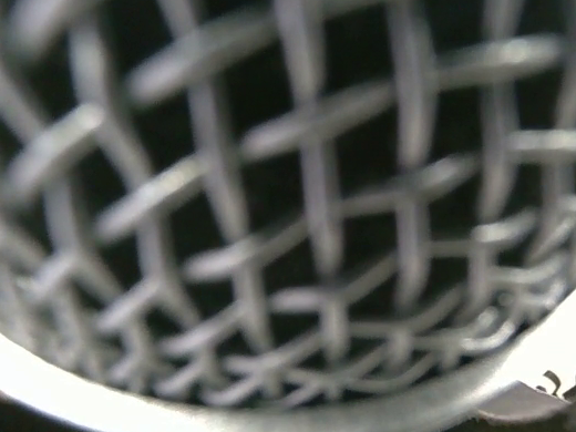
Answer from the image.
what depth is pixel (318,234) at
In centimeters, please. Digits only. 5.5
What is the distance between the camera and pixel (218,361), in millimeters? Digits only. 62
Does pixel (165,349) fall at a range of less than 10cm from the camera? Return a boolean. true
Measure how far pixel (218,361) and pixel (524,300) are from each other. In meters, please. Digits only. 0.042
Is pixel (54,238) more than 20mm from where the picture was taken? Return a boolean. true
